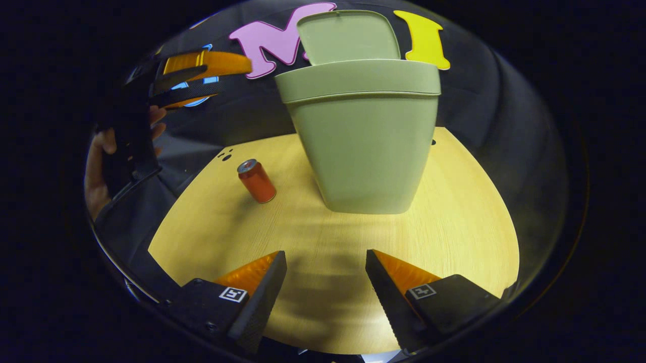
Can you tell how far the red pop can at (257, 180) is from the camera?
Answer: I'd estimate 34.9 centimeters.
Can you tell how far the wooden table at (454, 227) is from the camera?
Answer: I'd estimate 22.9 centimeters.
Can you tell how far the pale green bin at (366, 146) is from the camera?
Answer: I'd estimate 19.1 centimeters.
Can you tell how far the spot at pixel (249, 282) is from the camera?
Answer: I'd estimate 8.5 centimeters.
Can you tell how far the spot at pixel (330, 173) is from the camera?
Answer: I'd estimate 24.7 centimeters.
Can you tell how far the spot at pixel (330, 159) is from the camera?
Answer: I'd estimate 22.5 centimeters.
